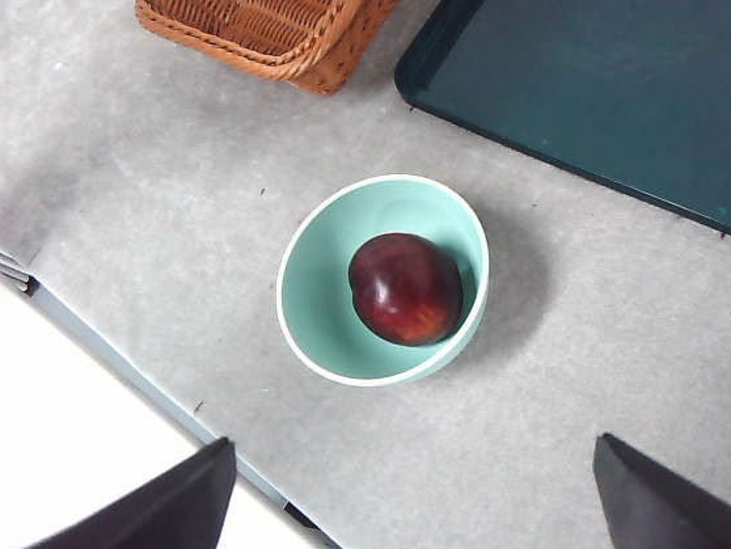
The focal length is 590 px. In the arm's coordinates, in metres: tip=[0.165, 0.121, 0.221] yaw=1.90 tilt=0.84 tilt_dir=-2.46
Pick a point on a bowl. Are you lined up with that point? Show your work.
Bowl: pixel (313, 275)
Spot straight below the gripper: (555, 521)
Error right in the picture ≈ -0.121 m
Error up in the picture ≈ 0.133 m
Picture right, in the arm's axes = (cos(yaw), sin(yaw)) = (cos(1.90), sin(1.90)) = (-0.323, 0.946)
Picture up, in the arm's axes = (-sin(yaw), cos(yaw)) = (-0.946, -0.323)
Move = error right * picture right + error up * picture up = -0.121 * (-0.323, 0.946) + 0.133 * (-0.946, -0.323) = (-0.087, -0.157) m
New position = tip + move = (0.165, 0.121) + (-0.087, -0.157) = (0.078, -0.036) m
Distance to move = sqrt((-0.087)^2 + (-0.157)^2) = 0.179 m
Lined up (within 0.02 m)? 0.179 >= 0.02, so no
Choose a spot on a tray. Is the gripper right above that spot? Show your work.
Tray: pixel (641, 92)
Spot straight below the gripper: (555, 521)
Error right in the picture ≈ 0.071 m
Error up in the picture ≈ 0.240 m
Picture right, in the arm's axes = (cos(yaw), sin(yaw)) = (cos(1.90), sin(1.90)) = (-0.323, 0.946)
Picture up, in the arm's axes = (-sin(yaw), cos(yaw)) = (-0.946, -0.323)
Move = error right * picture right + error up * picture up = 0.071 * (-0.323, 0.946) + 0.240 * (-0.946, -0.323) = (-0.250, -0.010) m
New position = tip + move = (0.165, 0.121) + (-0.250, -0.010) = (-0.085, 0.111) m
Distance to move = sqrt((-0.250)^2 + (-0.010)^2) = 0.250 m
Lined up (within 0.02 m)? 0.250 >= 0.02, so no
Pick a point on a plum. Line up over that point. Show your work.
Plum: pixel (405, 290)
Spot straight below the gripper: (555, 521)
Error right in the picture ≈ -0.058 m
Error up in the picture ≈ 0.108 m
Picture right, in the arm's axes = (cos(yaw), sin(yaw)) = (cos(1.90), sin(1.90)) = (-0.323, 0.946)
Picture up, in the arm's axes = (-sin(yaw), cos(yaw)) = (-0.946, -0.323)
Move = error right * picture right + error up * picture up = -0.058 * (-0.323, 0.946) + 0.108 * (-0.946, -0.323) = (-0.083, -0.090) m
New position = tip + move = (0.165, 0.121) + (-0.083, -0.090) = (0.082, 0.031) m
Distance to move = sqrt((-0.083)^2 + (-0.090)^2) = 0.122 m
Lined up before moving (within 0.02 m)? 0.122 >= 0.02, so no
